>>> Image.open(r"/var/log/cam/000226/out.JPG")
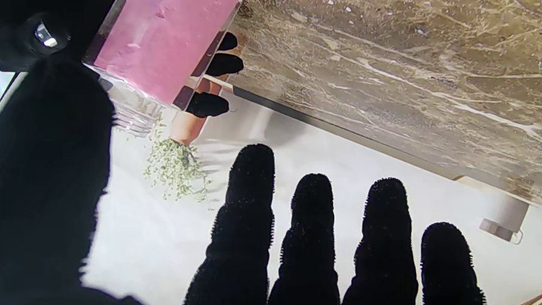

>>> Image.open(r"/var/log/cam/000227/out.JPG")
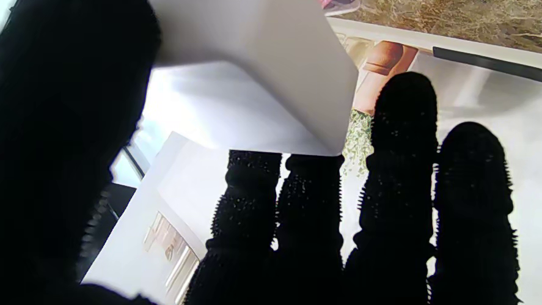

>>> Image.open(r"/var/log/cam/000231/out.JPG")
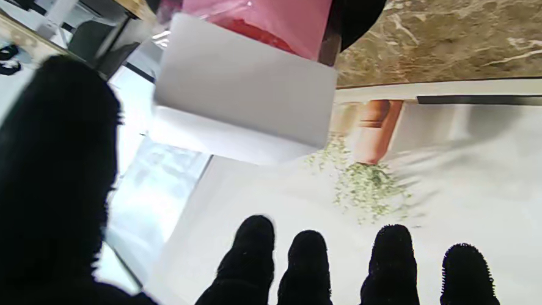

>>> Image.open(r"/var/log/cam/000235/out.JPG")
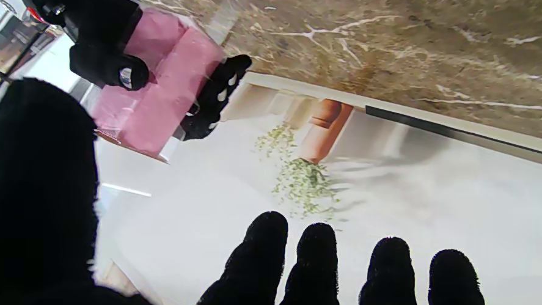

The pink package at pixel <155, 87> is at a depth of 24.9 centimeters.
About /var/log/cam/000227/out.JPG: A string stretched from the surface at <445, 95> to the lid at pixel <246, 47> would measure 60.5 centimeters.
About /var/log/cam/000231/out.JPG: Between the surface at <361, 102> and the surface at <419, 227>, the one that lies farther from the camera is the surface at <361, 102>.
